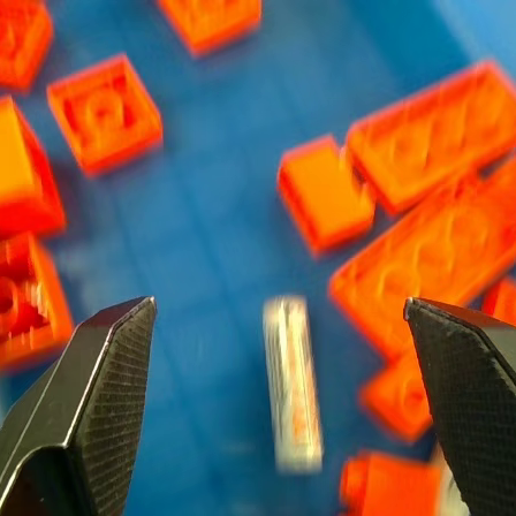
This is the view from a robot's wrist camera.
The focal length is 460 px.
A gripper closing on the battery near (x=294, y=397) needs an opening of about 1.5 centimeters.
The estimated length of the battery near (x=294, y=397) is 5.5 centimeters.
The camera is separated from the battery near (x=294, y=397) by 13.6 centimeters.
